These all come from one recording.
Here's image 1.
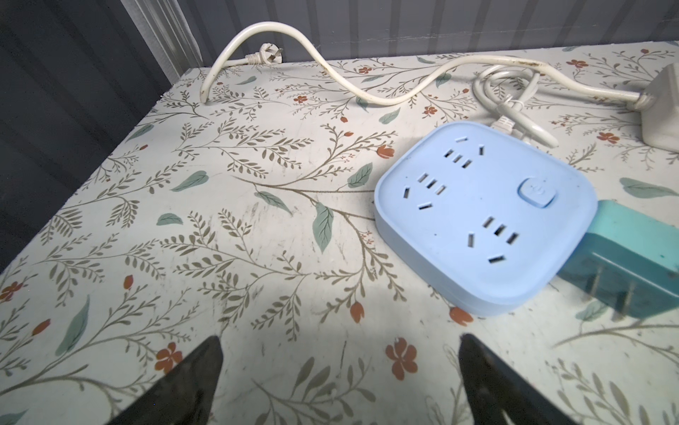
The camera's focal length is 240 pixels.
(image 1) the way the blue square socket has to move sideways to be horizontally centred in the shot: left.
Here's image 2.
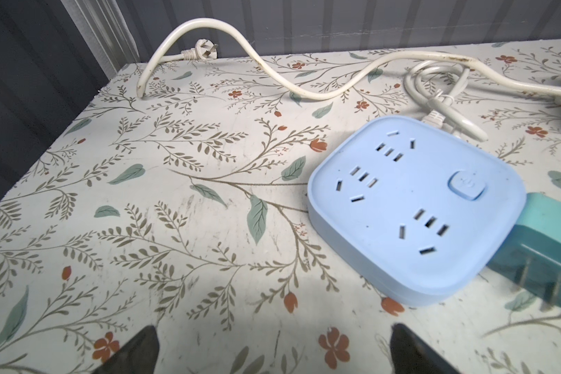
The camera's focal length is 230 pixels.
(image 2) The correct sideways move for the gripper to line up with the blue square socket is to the right.
